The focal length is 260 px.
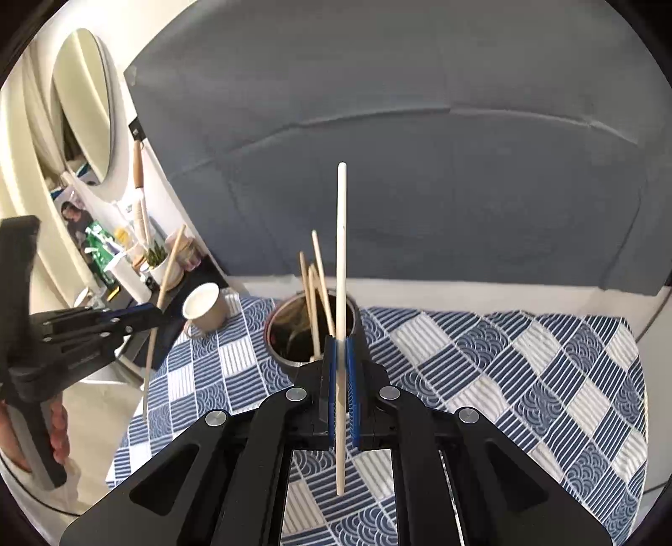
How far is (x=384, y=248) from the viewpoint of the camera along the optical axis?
17.67 inches

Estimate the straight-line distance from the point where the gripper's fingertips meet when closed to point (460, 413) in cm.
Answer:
7.4

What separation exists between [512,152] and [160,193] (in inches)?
29.12

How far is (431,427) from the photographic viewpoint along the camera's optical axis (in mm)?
62

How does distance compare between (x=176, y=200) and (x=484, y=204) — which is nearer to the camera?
(x=484, y=204)

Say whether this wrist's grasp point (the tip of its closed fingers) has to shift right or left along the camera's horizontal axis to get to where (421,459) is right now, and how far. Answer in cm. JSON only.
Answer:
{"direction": "right", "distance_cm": 2.1}

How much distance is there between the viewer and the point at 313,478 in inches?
10.82

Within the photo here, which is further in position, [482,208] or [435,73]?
[482,208]

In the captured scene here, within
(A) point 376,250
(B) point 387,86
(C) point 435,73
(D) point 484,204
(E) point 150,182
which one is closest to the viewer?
(C) point 435,73

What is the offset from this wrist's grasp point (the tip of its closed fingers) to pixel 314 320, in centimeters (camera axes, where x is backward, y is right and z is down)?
(-17.4, -2.5, 1.2)

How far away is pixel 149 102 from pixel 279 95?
1.075ft

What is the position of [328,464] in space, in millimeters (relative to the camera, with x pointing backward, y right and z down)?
(-287, -10, 253)

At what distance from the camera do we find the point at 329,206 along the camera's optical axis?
0.418 meters

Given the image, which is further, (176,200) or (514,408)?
(176,200)

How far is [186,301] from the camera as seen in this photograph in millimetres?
517

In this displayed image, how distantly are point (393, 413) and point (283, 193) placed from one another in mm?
414

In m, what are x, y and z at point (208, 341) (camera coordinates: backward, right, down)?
(-0.508, -0.279, 0.136)

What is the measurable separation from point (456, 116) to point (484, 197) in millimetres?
124

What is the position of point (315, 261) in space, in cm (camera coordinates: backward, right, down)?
(-52.5, -4.1, -3.6)

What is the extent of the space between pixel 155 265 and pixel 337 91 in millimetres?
572

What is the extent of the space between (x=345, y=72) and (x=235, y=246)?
0.448m

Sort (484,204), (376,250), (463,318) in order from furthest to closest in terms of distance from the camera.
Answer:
(376,250) → (463,318) → (484,204)

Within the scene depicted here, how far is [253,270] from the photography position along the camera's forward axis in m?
0.619

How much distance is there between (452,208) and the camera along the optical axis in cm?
34.8

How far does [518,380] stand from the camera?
0.950 ft

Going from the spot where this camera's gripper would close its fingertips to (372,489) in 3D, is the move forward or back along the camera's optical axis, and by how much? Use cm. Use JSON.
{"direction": "forward", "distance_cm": 11.9}

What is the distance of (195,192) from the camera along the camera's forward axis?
48.9cm
